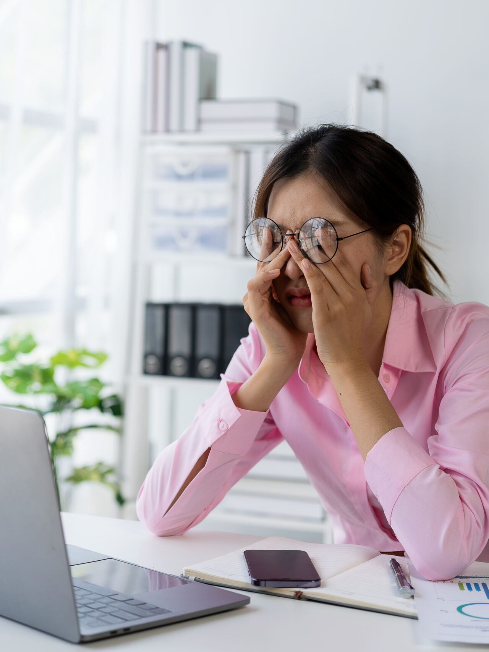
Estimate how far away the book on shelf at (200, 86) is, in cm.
272.3
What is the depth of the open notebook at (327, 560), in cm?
101.0
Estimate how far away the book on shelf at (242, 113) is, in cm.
267.2
